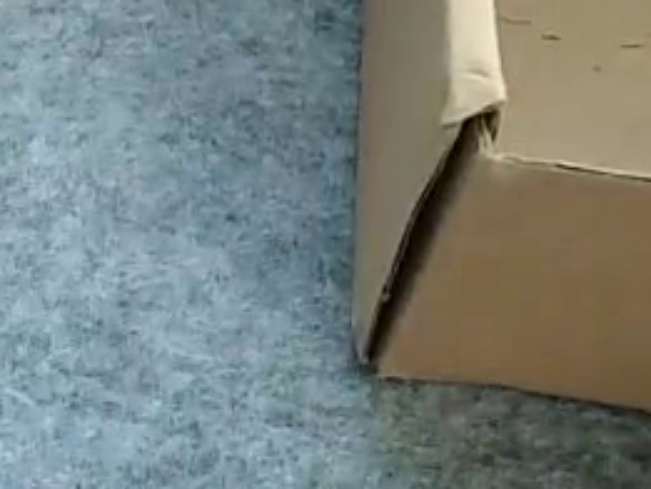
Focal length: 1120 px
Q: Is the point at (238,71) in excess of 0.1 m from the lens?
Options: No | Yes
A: Yes
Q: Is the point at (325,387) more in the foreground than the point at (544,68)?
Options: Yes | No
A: Yes
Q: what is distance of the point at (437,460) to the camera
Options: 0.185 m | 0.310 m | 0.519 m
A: 0.185 m
